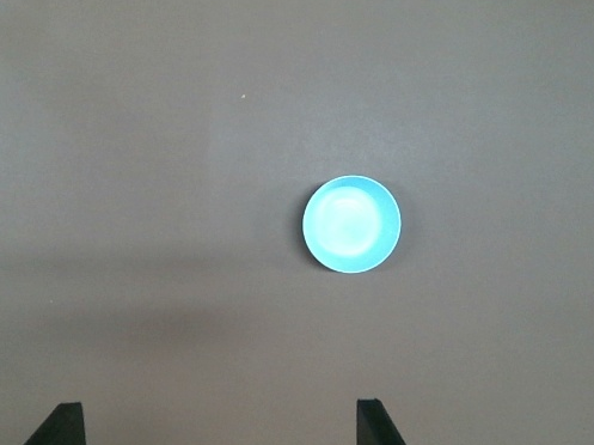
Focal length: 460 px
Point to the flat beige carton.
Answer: No flat beige carton in this image.
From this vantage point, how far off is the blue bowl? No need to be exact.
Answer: 24 inches.
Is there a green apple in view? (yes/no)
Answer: No.
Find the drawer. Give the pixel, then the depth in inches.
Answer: Not in the image.
